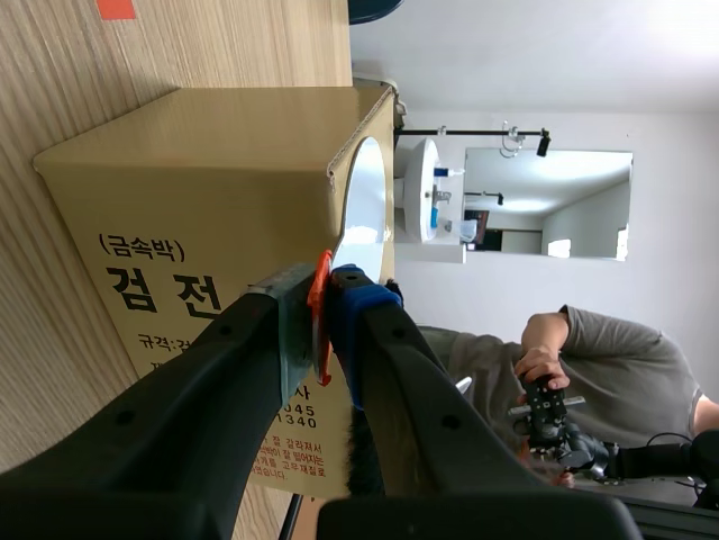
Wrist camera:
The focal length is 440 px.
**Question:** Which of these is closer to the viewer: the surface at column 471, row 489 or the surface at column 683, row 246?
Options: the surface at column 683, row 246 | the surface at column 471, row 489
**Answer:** the surface at column 471, row 489

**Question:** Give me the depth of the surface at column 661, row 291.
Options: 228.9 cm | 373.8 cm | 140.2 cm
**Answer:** 228.9 cm

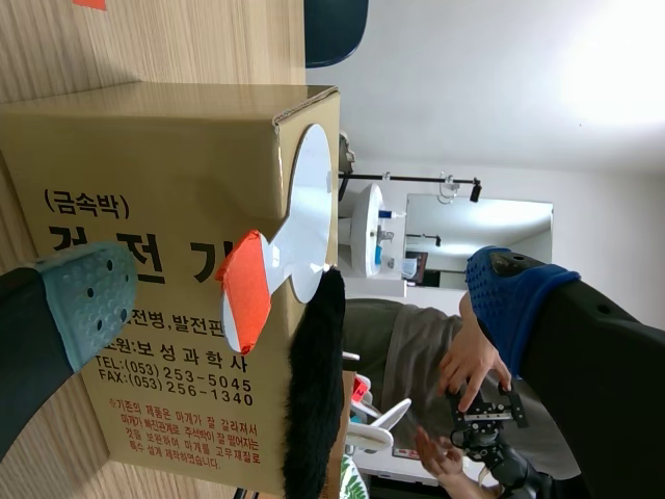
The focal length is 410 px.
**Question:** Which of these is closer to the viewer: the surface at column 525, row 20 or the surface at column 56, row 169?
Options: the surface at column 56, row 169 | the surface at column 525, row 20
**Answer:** the surface at column 56, row 169

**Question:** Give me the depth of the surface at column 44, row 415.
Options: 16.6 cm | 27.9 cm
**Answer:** 16.6 cm

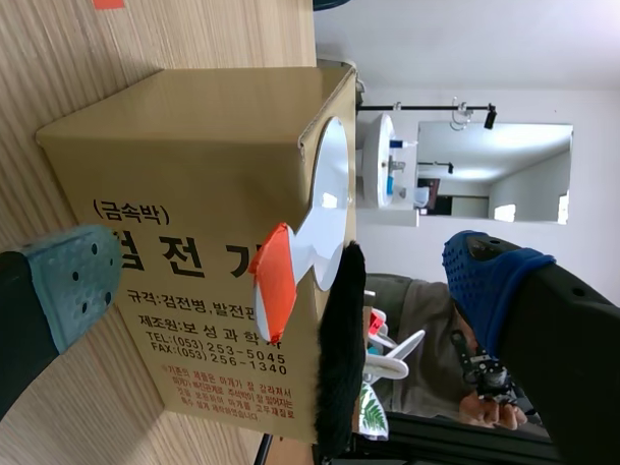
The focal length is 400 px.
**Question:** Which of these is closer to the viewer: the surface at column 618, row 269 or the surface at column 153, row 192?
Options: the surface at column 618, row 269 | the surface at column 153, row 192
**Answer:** the surface at column 153, row 192

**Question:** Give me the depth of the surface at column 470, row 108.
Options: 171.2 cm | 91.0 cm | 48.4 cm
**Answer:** 171.2 cm

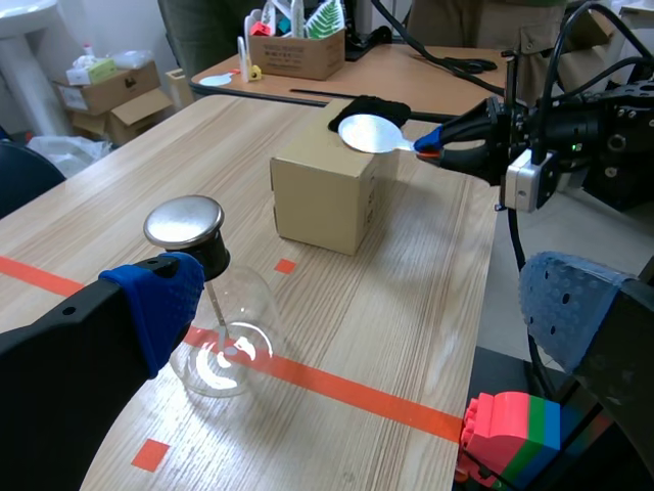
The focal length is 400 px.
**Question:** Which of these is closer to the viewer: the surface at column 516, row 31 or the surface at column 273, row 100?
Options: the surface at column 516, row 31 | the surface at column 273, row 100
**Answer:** the surface at column 273, row 100

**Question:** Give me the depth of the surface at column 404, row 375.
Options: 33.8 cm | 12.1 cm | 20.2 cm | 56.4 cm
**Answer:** 33.8 cm

